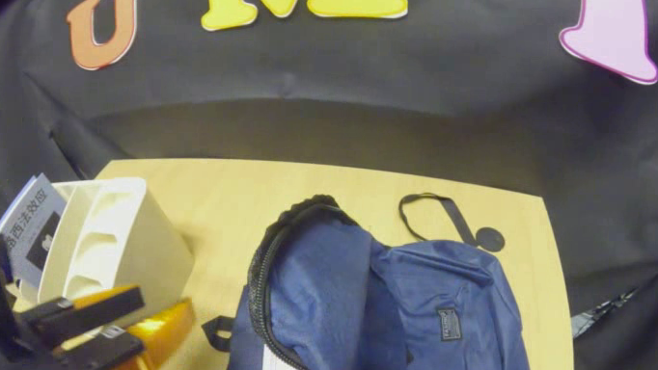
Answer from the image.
Could you estimate how far pixel [346, 69] is from the camera?
I'd estimate 46.5 cm.

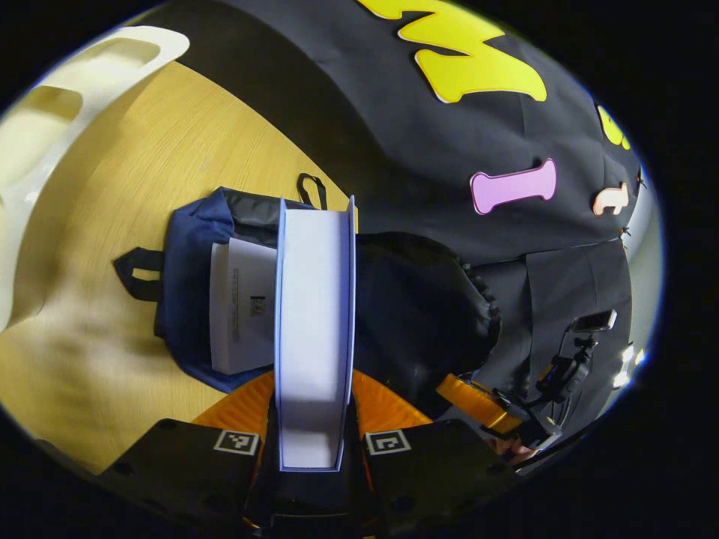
Could you estimate how far pixel [287, 315] is from the camera?
I'd estimate 11.3 cm.

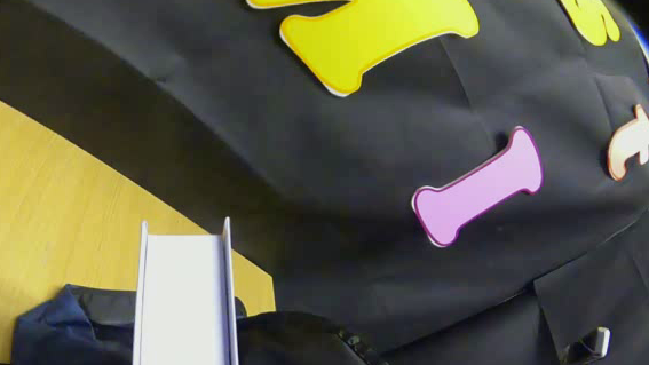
Could you estimate how far the light wood table at [10, 223] is from the camera?
I'd estimate 29.1 cm.

